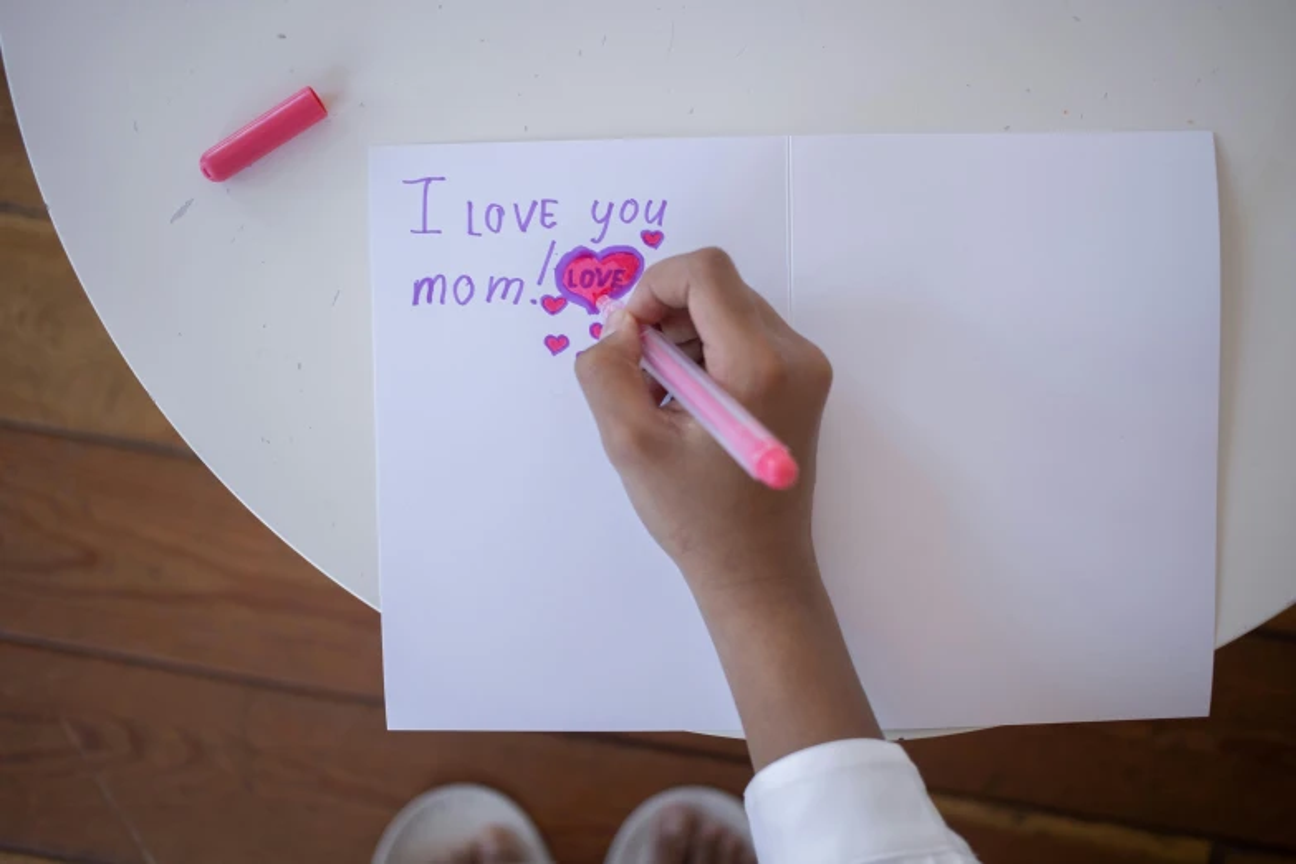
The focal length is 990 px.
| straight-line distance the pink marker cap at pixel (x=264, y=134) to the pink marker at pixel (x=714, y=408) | 20.6 cm. |
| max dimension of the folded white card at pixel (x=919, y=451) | 31.5 cm. |
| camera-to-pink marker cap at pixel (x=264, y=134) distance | 36.7 cm. |
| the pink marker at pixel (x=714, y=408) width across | 1.2 cm. |
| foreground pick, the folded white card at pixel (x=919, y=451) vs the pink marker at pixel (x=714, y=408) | The pink marker. |
